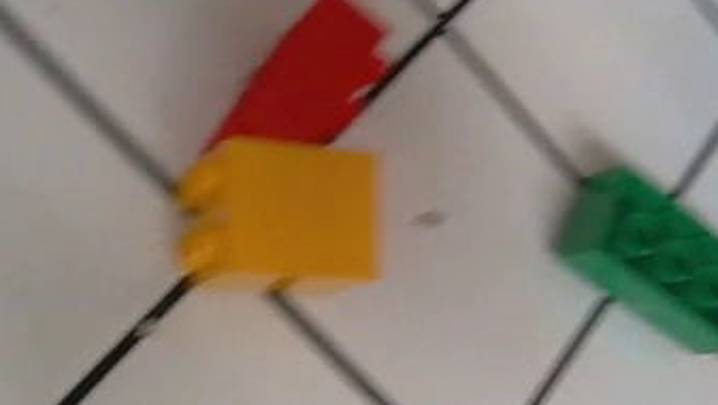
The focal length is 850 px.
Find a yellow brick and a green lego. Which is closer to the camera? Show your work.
Yellow brick: pixel (286, 212), depth ≈ 19.6 cm
Green lego: pixel (627, 235), depth ≈ 25.1 cm
Comparison: 19.6 < 25.1
Closer to the camera: yellow brick
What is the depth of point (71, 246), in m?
0.203
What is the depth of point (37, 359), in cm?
19.6
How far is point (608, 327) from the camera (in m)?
0.269
